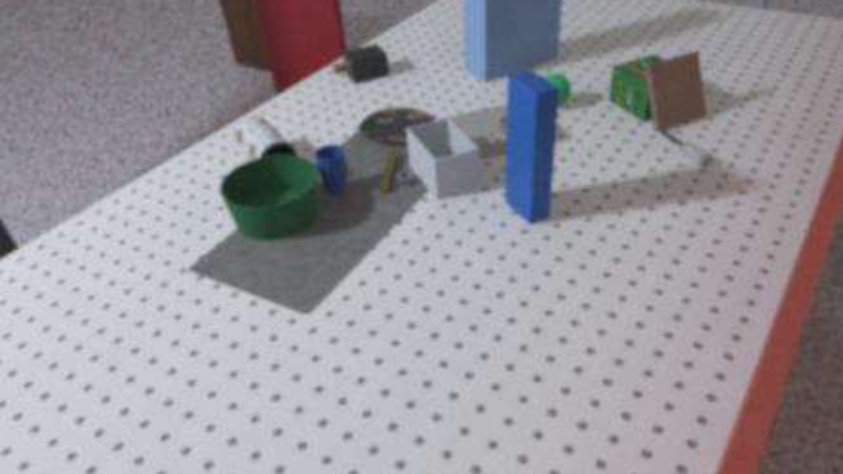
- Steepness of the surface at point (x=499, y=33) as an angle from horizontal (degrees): 90 degrees
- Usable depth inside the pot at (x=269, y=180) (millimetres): 58mm
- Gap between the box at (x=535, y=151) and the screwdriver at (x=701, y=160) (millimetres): 279mm
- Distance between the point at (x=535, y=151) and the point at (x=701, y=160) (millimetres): 331mm
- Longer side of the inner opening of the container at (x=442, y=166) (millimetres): 108mm
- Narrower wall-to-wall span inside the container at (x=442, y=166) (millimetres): 69mm
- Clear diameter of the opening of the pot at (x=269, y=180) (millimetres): 143mm
